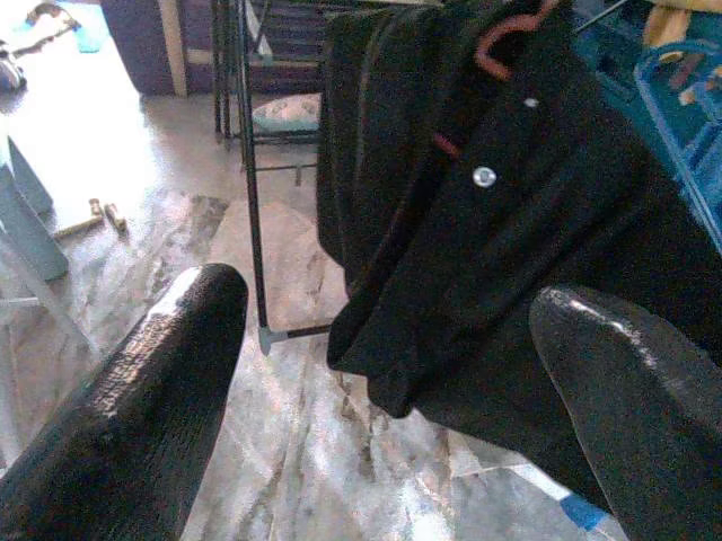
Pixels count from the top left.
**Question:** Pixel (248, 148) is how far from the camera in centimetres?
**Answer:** The camera is 77.1 cm from pixel (248, 148).

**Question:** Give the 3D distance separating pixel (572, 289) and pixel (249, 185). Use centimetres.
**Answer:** Approximately 74.9 cm.

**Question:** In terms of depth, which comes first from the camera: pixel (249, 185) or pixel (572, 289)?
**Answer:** Pixel (572, 289) is the nearer one.

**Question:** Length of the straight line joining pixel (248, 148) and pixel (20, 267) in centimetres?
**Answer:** Around 39.3 cm, point to point.

